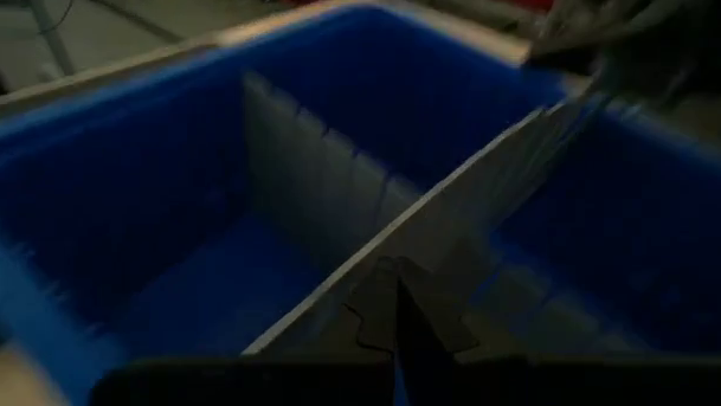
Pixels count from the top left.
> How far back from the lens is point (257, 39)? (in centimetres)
I'd say 35.6 centimeters.
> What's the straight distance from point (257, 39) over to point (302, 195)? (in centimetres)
roughly 15.1 centimeters
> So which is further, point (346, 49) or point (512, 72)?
That would be point (346, 49).
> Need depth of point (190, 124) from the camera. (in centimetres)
The depth is 32.9 centimeters.
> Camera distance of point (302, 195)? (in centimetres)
Depth: 35.9 centimeters.
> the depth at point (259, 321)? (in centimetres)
Roughly 36.2 centimeters from the viewpoint.
